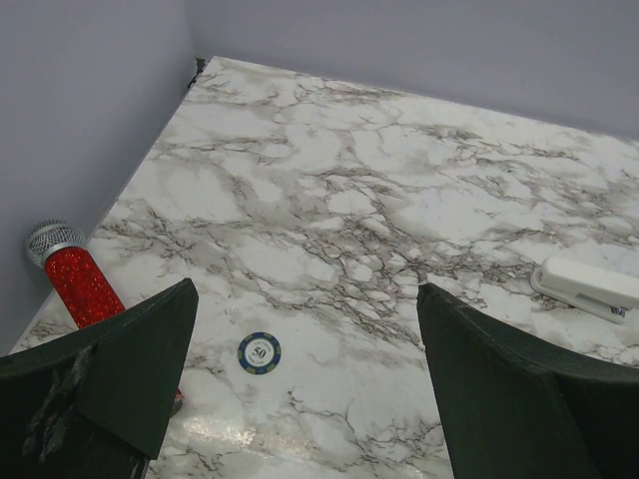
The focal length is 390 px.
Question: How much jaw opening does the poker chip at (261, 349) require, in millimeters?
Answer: 40mm

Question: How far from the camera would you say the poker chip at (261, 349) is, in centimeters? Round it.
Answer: 37cm

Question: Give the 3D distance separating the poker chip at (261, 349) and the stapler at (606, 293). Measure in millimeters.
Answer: 346mm

